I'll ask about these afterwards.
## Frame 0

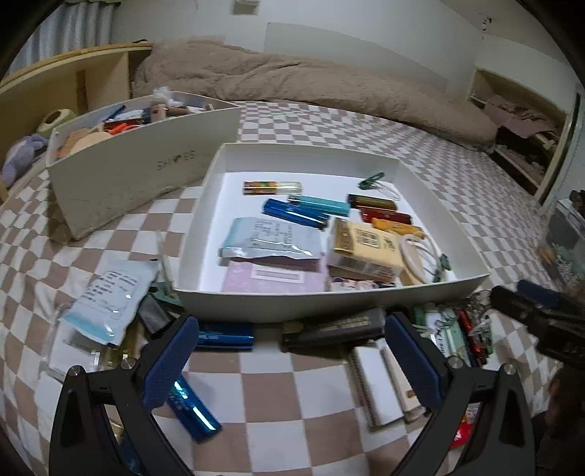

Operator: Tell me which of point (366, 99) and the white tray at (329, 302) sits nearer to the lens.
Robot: white tray at (329, 302)
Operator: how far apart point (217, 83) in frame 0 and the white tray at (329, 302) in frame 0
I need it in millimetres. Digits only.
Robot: 903
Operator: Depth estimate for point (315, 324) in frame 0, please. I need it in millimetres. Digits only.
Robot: 162
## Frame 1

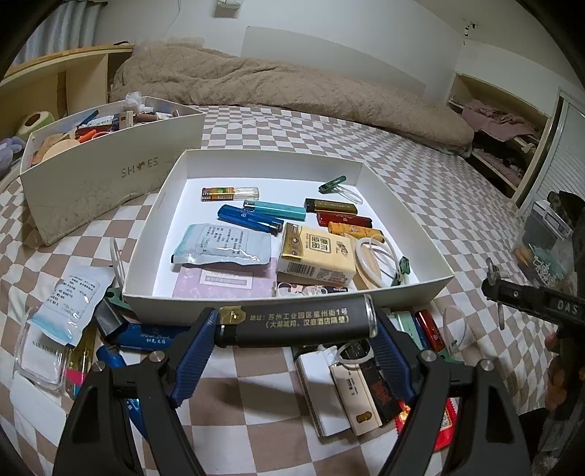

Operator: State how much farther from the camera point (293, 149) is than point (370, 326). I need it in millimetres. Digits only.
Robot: 388
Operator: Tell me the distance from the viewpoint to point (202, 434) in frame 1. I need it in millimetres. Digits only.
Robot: 106
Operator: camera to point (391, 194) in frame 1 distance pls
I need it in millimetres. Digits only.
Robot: 311
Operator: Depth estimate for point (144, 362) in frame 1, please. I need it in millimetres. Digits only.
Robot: 64
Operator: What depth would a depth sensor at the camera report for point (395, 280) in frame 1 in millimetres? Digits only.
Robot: 238
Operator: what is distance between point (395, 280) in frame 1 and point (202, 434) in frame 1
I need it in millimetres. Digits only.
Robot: 240
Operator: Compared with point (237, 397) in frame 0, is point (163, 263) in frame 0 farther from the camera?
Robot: Yes
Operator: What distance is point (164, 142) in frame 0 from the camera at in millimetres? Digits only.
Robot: 238
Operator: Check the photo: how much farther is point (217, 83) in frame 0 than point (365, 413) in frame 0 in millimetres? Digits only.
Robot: 530
